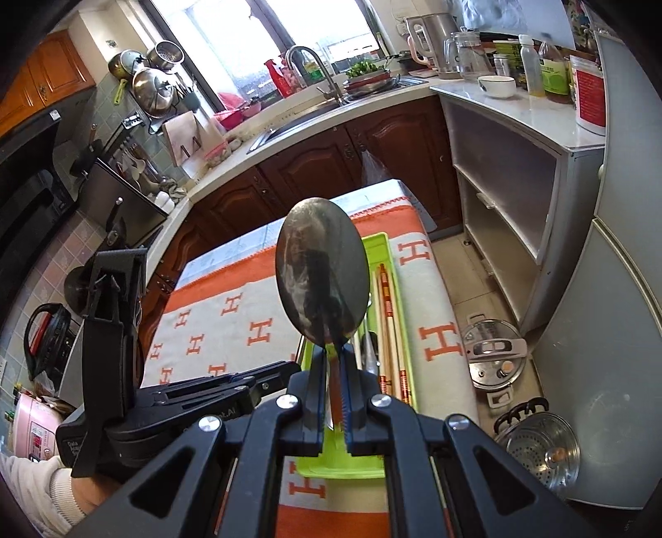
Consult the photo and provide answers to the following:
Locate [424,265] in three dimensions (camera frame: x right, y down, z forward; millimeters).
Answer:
(131, -28, 340)

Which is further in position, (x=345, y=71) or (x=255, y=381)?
(x=345, y=71)

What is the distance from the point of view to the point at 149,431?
7.3cm

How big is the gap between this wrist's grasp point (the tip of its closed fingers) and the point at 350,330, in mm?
25

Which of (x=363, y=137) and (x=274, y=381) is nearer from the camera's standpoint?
(x=274, y=381)

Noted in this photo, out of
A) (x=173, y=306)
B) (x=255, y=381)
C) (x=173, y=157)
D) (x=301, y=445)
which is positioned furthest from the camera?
(x=173, y=157)

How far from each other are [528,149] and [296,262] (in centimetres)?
56.5

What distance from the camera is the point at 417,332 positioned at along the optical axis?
28.5 centimetres

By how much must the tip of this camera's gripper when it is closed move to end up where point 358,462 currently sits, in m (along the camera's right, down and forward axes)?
(0.026, 0.148, 0.087)

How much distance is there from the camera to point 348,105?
2.563ft

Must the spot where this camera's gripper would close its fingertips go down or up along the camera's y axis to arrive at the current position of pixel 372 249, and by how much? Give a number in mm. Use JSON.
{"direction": "up", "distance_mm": 88}

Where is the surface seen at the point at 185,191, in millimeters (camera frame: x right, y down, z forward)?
(-710, -452, 1020)

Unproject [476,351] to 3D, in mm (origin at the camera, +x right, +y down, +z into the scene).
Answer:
(445, 204, 671)

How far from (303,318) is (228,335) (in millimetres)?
365

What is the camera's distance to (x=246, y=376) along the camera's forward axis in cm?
16.5

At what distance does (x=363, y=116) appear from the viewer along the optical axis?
752mm

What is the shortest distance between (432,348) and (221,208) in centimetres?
103.2

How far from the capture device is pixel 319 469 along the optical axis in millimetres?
209

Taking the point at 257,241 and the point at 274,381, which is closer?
the point at 274,381

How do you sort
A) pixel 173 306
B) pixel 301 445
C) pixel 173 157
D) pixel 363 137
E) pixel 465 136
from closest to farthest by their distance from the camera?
pixel 301 445 < pixel 173 306 < pixel 465 136 < pixel 363 137 < pixel 173 157

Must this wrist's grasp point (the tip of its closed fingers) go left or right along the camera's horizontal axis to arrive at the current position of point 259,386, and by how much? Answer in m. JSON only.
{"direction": "left", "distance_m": 0.046}

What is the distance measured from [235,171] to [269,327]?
2.505ft

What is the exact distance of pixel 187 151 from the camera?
38.85 inches

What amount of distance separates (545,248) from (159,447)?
0.67 m

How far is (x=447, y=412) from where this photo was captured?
0.21 meters

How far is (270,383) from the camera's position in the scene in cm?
15.4

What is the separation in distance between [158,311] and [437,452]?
86.6 centimetres
